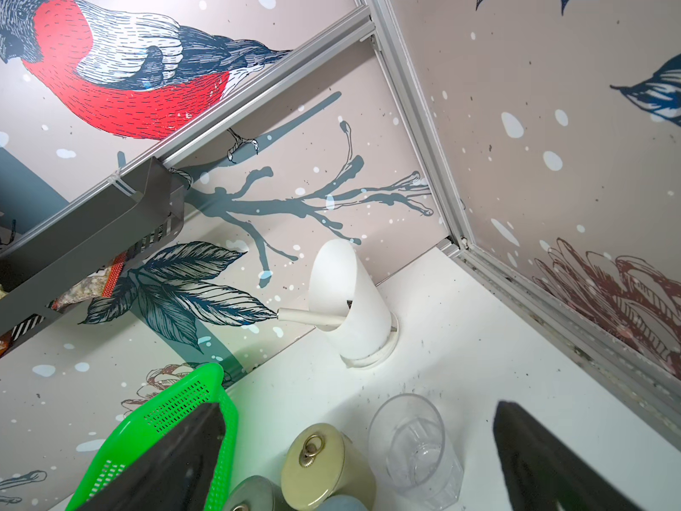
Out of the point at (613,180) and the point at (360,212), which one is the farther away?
The point at (360,212)
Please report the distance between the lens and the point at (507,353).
37.5 cm
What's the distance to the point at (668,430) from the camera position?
25.5 cm
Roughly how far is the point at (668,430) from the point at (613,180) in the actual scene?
22.7 cm
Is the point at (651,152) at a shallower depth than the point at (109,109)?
Yes
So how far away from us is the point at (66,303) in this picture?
40.1 cm
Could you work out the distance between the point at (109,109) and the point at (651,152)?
66.9 cm
